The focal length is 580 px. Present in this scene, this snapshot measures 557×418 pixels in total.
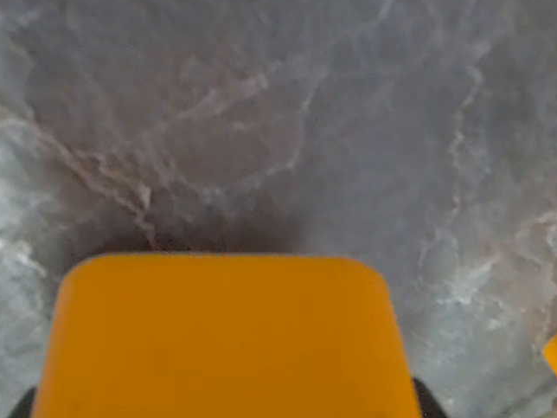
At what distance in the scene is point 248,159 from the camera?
3.33 inches

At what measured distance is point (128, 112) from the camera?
0.235 ft

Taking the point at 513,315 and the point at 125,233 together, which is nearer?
the point at 125,233

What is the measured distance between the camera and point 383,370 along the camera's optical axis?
0.258ft

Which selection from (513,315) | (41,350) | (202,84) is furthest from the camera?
(513,315)

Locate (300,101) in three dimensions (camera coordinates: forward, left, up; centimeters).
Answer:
(7.9, -0.3, 1.4)

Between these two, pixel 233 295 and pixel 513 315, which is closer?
pixel 233 295

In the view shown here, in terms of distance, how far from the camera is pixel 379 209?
0.10 meters

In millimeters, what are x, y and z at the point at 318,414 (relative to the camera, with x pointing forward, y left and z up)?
(74, -4, -21)

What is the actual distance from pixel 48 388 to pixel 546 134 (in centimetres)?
8.3

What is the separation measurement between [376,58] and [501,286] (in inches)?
2.98

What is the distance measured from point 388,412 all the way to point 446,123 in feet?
0.13

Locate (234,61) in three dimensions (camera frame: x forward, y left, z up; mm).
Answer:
(71, 5, 17)

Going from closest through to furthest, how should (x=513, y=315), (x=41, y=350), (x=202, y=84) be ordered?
(x=202, y=84) → (x=41, y=350) → (x=513, y=315)

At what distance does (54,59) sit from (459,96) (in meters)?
0.06

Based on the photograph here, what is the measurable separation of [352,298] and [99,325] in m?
0.03

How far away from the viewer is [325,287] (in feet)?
0.27

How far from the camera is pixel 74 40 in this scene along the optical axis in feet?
0.20

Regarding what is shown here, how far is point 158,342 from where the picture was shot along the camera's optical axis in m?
0.07

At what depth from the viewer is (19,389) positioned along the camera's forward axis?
4.34 inches

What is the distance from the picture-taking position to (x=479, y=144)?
0.10 m
